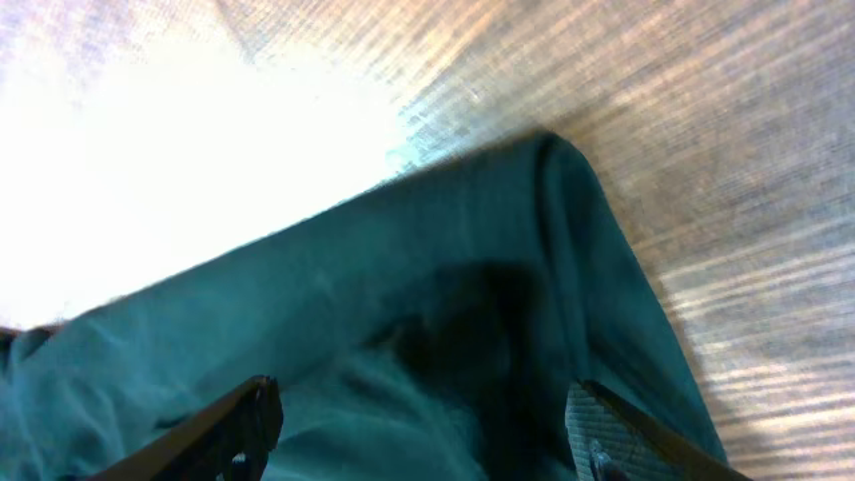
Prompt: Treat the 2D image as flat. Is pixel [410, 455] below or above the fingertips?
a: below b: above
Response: a

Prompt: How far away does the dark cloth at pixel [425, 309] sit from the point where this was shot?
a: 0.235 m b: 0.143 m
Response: b

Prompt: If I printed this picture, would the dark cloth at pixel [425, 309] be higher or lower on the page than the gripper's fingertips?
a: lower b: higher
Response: b

